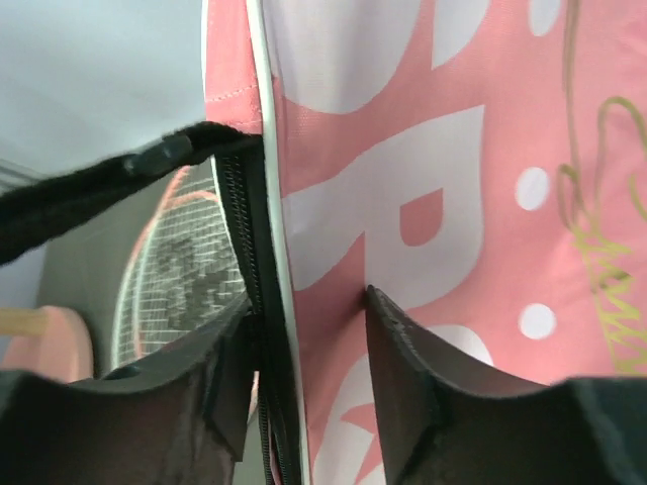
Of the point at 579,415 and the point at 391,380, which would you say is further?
the point at 391,380

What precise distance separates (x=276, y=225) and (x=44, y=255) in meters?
0.586

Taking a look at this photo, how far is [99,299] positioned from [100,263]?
0.046 m

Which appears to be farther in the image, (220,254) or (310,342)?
(220,254)

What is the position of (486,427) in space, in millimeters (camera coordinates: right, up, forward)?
(21, -23, 50)

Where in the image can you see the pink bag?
(454,152)

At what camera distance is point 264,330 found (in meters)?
0.114

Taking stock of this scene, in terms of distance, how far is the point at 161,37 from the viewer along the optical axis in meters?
0.345

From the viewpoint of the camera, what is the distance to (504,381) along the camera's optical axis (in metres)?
0.067

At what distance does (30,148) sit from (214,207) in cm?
34.4

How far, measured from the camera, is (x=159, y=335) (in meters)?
0.362

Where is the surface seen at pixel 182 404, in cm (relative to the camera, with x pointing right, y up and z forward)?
(-2.5, -2.8, 6.9)

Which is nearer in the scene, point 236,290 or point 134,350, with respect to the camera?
point 236,290

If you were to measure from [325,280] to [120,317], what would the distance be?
0.358 m

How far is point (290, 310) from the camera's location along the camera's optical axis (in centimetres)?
11.5

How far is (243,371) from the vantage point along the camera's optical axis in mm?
109

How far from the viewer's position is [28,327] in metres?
0.427

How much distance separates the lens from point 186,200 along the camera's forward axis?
38.9 centimetres
